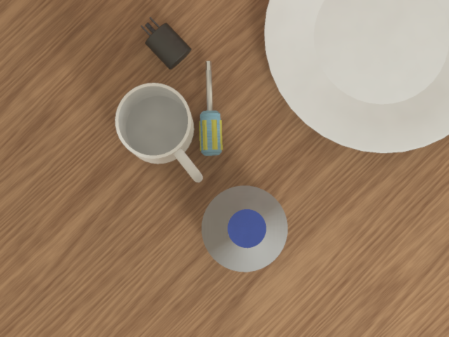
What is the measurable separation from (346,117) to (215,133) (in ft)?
0.46

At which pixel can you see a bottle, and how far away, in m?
(244, 228), 0.821 m

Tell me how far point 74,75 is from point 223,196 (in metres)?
0.29

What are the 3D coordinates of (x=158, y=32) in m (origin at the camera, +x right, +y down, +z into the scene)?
(-0.069, -0.141, 1.107)

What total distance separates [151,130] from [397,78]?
0.27m

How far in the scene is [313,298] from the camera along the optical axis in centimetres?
111.7

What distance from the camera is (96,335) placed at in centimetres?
111.5

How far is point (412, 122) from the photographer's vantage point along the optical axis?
3.658 feet

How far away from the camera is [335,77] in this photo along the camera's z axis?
112.6cm

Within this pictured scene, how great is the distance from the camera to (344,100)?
1.12 m

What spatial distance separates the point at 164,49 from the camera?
110.7 cm

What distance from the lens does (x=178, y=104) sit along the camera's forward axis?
112.5 centimetres

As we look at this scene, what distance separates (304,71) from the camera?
1.12 metres

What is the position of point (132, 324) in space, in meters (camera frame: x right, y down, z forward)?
(-0.097, 0.163, 1.116)

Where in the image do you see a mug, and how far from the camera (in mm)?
[156, 126], 1124 mm

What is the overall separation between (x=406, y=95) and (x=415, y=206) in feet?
0.39
